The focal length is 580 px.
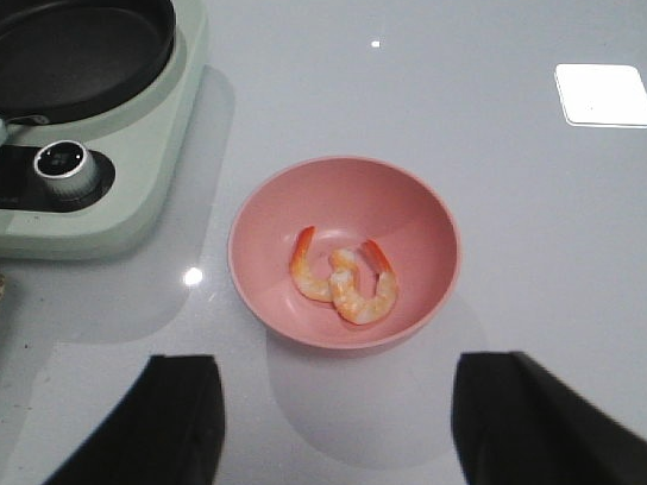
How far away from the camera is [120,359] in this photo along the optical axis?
36.4 centimetres

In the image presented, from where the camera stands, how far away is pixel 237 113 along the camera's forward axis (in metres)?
0.485

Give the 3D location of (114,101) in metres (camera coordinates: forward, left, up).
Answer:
(0.396, 0.140, 0.095)

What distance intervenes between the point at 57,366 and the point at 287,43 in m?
0.337

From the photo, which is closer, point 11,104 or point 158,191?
point 158,191

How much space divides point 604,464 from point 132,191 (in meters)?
0.330

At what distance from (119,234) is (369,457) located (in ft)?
0.644

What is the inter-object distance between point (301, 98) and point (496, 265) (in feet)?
0.711

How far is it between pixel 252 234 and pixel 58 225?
0.113m

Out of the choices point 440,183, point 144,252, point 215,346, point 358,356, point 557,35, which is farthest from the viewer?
point 557,35

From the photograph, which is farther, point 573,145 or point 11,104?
point 573,145

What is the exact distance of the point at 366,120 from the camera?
48.0 centimetres

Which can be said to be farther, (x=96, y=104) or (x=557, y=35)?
(x=557, y=35)

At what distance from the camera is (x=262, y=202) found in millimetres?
365

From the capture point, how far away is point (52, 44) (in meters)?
0.449

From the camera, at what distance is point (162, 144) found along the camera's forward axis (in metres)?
0.384

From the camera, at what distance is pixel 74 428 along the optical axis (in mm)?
340

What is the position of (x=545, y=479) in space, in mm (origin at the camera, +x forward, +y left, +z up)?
(80, -30, -32)

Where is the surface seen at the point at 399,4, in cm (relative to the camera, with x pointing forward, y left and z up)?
(56.8, -7.3, 23.0)

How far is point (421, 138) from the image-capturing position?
0.468 meters

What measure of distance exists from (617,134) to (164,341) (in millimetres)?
376

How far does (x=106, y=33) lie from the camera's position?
456mm

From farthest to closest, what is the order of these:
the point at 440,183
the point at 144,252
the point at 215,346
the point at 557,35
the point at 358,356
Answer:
1. the point at 557,35
2. the point at 440,183
3. the point at 144,252
4. the point at 215,346
5. the point at 358,356
